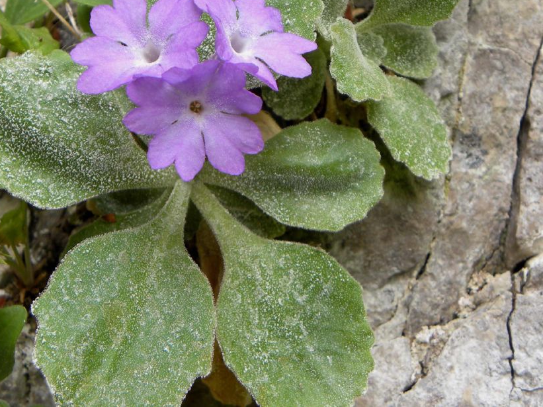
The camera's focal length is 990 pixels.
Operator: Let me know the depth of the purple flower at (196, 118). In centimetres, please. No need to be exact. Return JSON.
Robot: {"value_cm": 18}
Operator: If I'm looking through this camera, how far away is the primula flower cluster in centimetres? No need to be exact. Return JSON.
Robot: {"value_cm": 17}
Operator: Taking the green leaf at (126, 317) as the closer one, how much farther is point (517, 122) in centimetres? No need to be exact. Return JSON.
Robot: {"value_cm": 4}
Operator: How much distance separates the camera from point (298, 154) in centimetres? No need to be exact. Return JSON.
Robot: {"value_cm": 21}
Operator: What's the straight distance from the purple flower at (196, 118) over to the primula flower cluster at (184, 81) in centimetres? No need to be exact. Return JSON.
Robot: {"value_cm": 1}
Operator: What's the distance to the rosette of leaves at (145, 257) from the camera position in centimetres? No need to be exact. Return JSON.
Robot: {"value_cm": 20}
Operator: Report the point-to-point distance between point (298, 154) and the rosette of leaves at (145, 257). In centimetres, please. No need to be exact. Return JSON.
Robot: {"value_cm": 4}
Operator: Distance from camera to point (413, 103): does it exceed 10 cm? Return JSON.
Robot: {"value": true}
